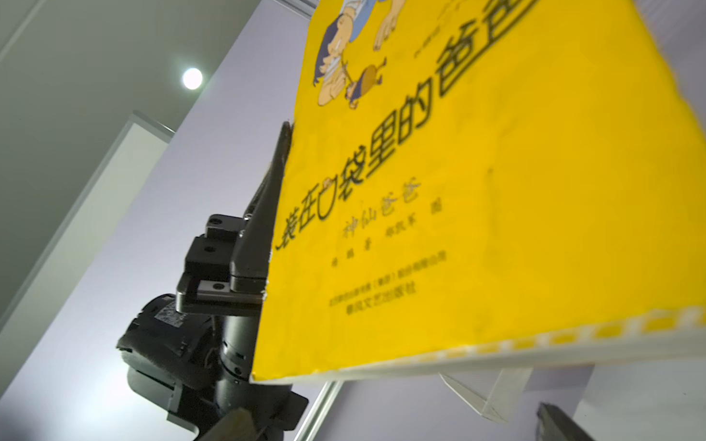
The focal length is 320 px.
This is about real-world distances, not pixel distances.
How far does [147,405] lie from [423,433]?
0.519 m

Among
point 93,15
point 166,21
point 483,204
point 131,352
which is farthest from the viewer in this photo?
point 166,21

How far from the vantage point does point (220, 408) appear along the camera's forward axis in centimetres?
24.0

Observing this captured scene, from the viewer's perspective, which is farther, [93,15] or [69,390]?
[93,15]

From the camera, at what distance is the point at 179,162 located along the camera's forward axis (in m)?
0.724

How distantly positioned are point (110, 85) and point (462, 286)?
2063 millimetres

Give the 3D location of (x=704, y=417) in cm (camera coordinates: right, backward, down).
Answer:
(40.3, -31.6, 21.2)

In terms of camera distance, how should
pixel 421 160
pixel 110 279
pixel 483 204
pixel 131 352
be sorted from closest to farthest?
1. pixel 483 204
2. pixel 421 160
3. pixel 131 352
4. pixel 110 279

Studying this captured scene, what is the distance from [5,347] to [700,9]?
1462 mm

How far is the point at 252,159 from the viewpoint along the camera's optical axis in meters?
0.706

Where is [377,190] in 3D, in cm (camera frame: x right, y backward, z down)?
(0.8, -9.3, -0.8)

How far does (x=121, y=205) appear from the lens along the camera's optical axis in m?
0.927

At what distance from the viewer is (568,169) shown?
48 millimetres

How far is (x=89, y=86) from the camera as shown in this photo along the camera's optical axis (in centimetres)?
161.5

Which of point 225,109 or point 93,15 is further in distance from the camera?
point 93,15

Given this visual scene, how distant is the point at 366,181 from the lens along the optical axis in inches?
3.96

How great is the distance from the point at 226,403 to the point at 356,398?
424 millimetres

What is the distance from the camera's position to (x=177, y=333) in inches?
9.80

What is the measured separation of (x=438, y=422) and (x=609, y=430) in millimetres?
271

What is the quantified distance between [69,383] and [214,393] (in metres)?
0.622

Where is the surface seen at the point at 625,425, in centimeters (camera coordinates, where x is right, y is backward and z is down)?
(38.9, -40.4, 27.4)

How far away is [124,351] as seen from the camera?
9.96 inches

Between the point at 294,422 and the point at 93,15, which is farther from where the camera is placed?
the point at 93,15
